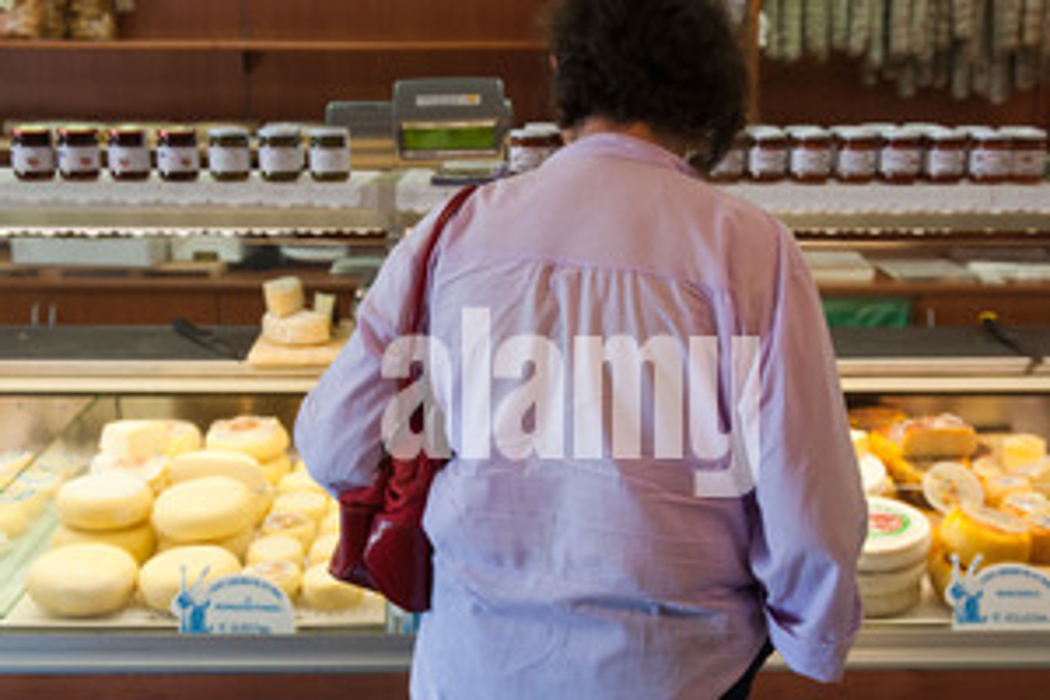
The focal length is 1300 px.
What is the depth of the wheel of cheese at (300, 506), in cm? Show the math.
Opposite edges: (270, 505), (333, 507)
Physical span ≈ 13.4 cm
Span in the image = √((333 - 270)² + (507 - 505)²) = 63 px
Depth = focal length × physical span / span in the image = 1300 × 13.4 / 63 = 276.5 cm
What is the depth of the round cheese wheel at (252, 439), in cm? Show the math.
Opposite edges: (204, 436), (290, 442)
Physical span ≈ 19.1 cm
Span in the image = √((290 - 204)² + (442 - 436)²) = 86 px
Depth = focal length × physical span / span in the image = 1300 × 19.1 / 86 = 288.7 cm
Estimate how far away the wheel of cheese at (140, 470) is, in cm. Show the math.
Opposite edges: (90, 463), (166, 481)
Physical span ≈ 16.6 cm
Span in the image = √((166 - 90)² + (481 - 463)²) = 78 px
Depth = focal length × physical span / span in the image = 1300 × 16.6 / 78 = 276.7 cm
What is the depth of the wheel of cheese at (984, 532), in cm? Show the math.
Opposite edges: (935, 535), (1032, 535)
Physical span ≈ 19.2 cm
Span in the image = 1032 - 935 = 97 px
Depth = focal length × physical span / span in the image = 1300 × 19.2 / 97 = 257.3 cm
